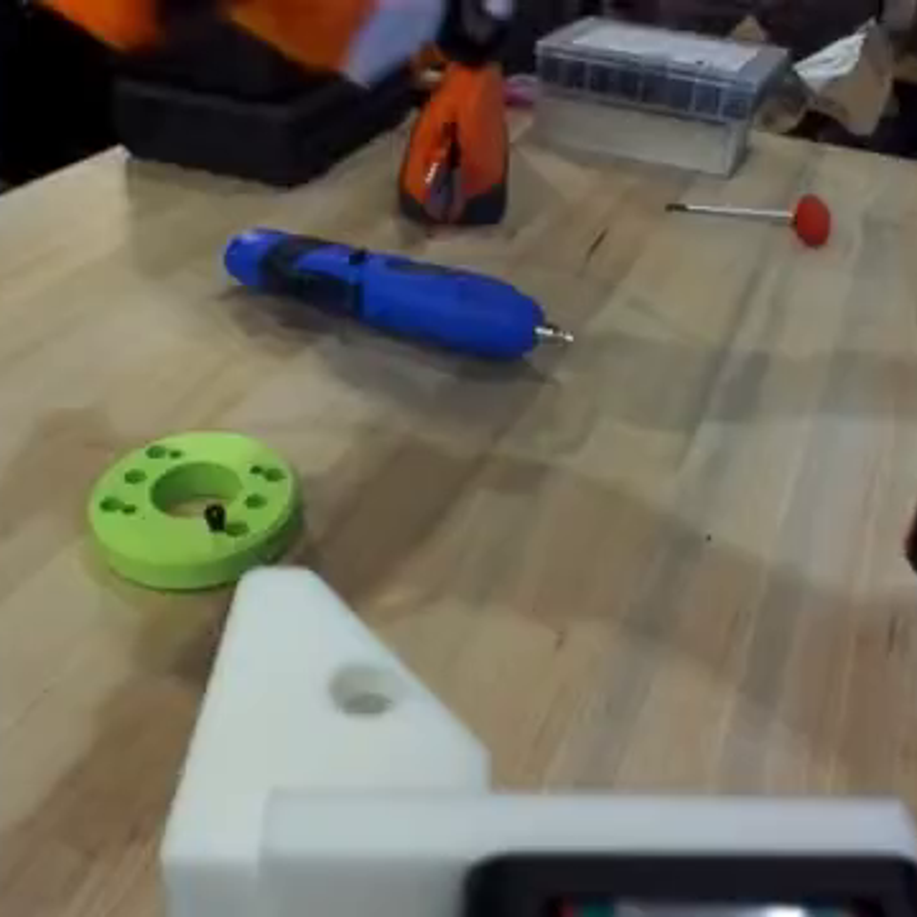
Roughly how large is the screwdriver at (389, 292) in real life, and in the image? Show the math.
Actual size ≈ 22.3 cm
Edges: (224, 251), (573, 338)
Size in the image = sqrt((573 - 224)^2 + (338 - 251)^2) = 360 px
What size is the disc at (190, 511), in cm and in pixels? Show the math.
Actual size ≈ 8.7 cm
Edges: (87, 511), (299, 511)
Size in the image = 299 - 87 = 212 px
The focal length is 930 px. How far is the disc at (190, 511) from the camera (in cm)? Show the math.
Distance from the camera = focal length * actual size / size in the image = 930 * 8.7 / 212 = 38.2 cm
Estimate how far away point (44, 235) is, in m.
0.642
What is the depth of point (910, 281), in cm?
66.5
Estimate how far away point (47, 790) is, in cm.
30.9
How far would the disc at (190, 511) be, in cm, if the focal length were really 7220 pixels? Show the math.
Distance from the camera = focal length * actual size / size in the image = 7220 * 8.7 / 212 = 296.3 cm
